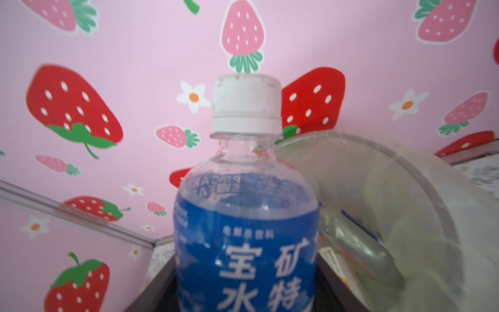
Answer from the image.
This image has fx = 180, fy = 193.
Operator: fingers to the white cap how far
Report lengths in metres. Roughly is fine. Format: JSON
Robot: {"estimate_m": 0.08}
